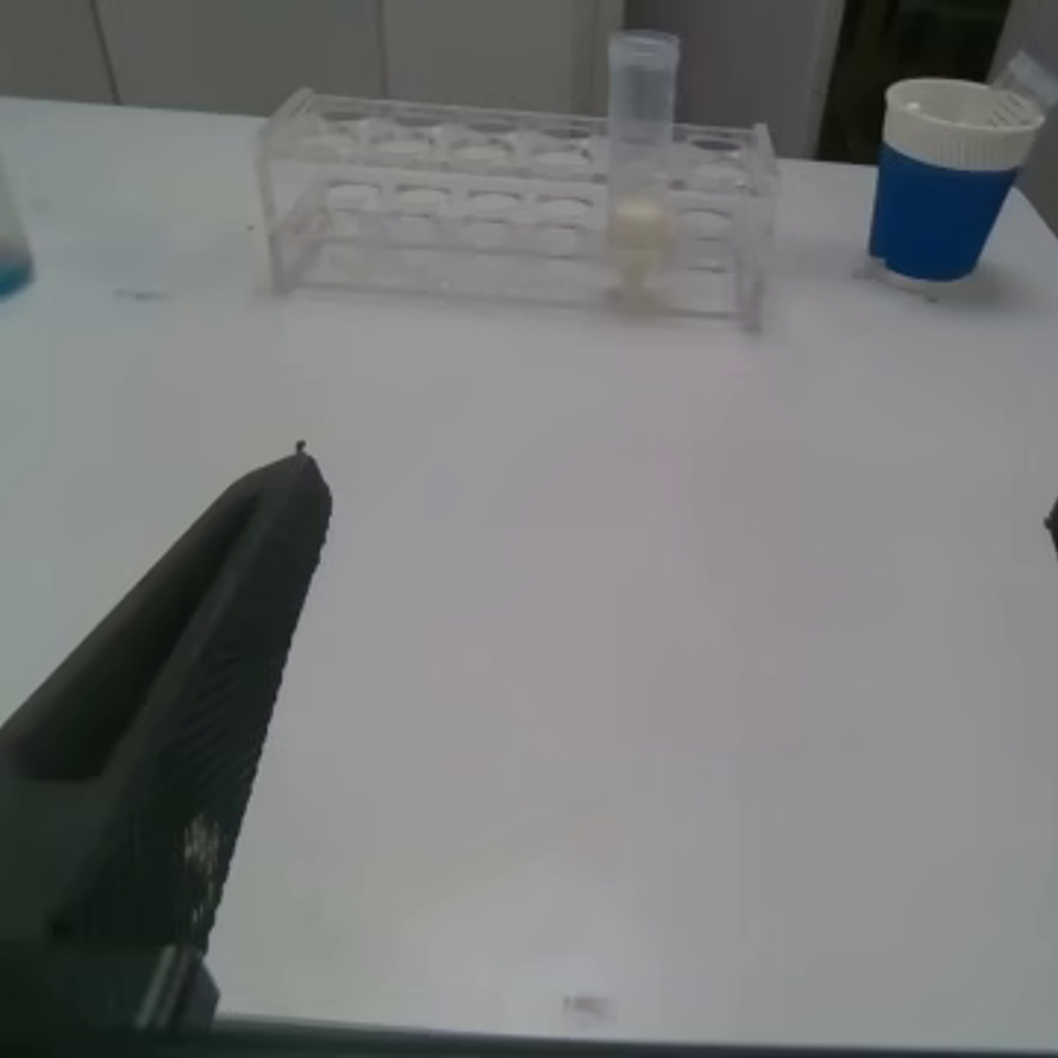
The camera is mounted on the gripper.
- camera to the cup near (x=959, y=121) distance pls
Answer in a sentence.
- From the lens, the cup near (x=959, y=121) is about 48.7 cm away.
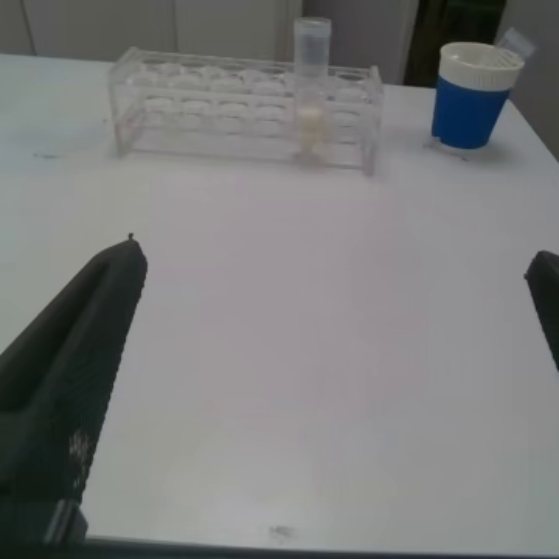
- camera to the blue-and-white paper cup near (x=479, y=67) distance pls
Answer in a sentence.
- From the lens, the blue-and-white paper cup near (x=479, y=67) is about 44.8 cm away.
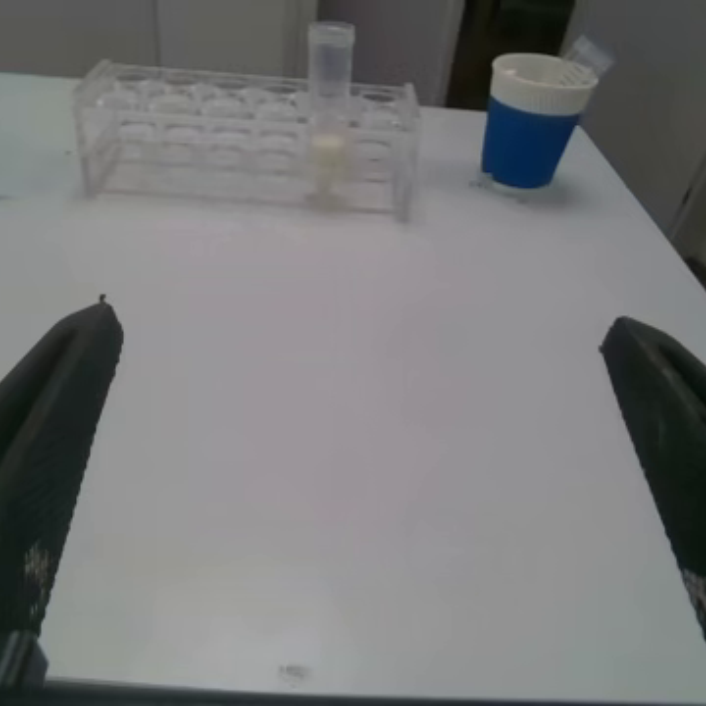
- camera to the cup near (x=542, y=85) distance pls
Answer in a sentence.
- From the lens, the cup near (x=542, y=85) is about 44.8 cm away.
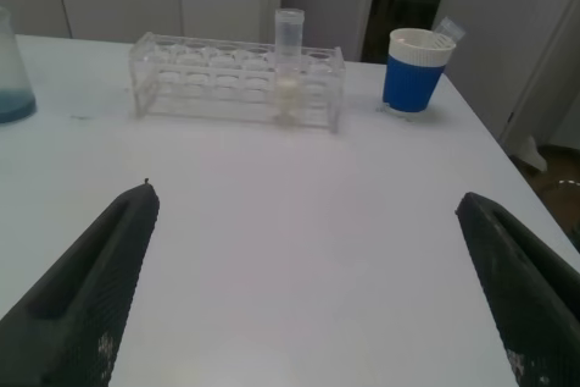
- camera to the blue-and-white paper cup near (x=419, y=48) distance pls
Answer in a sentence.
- From the lens, the blue-and-white paper cup near (x=419, y=48) is about 44.7 cm away.
